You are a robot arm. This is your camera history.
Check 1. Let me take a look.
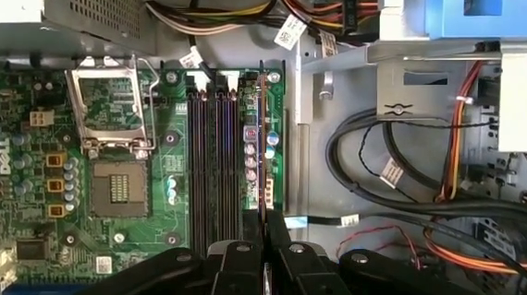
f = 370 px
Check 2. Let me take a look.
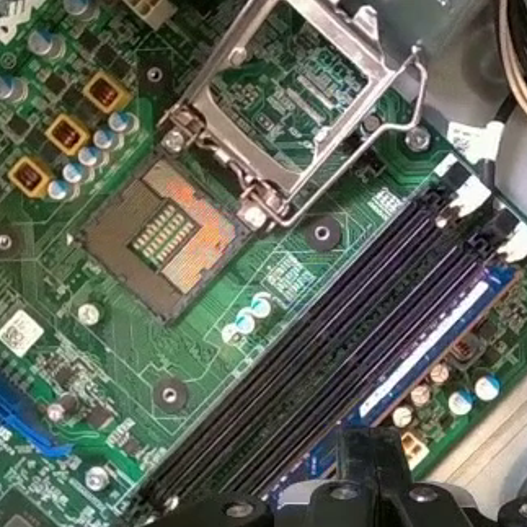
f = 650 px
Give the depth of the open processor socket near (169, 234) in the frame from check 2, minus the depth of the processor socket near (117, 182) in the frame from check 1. -2in
